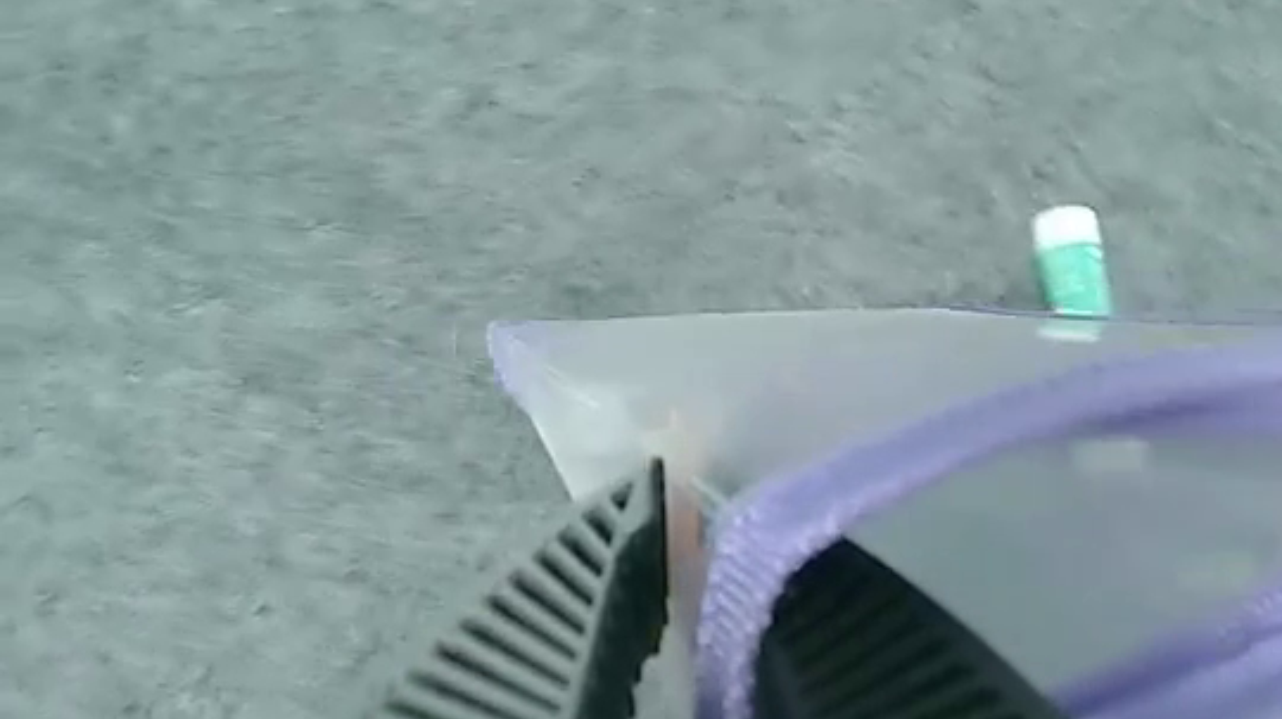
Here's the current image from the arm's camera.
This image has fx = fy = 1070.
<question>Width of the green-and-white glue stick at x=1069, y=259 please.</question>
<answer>21mm.</answer>
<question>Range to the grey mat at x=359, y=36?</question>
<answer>336mm.</answer>
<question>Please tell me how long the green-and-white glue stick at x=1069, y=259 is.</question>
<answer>36mm.</answer>
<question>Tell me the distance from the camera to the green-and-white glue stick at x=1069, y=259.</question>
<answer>333mm.</answer>
